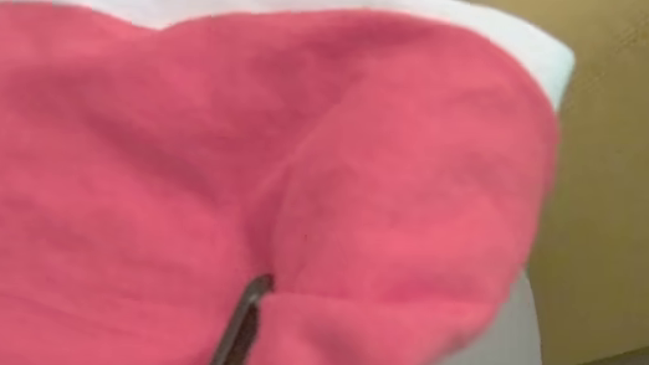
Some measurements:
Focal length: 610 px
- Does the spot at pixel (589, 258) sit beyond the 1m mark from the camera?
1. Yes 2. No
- 2
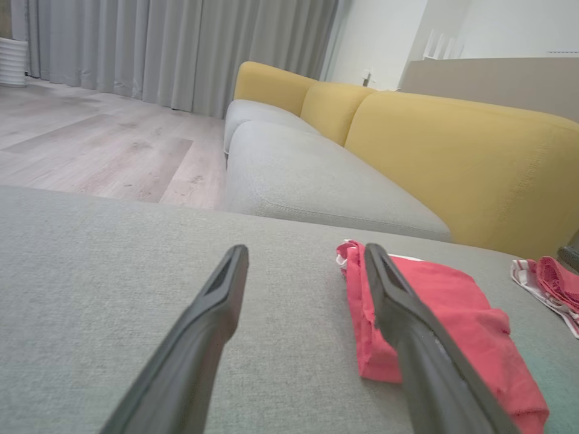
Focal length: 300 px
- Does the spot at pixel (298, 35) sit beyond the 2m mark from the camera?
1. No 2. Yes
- 2
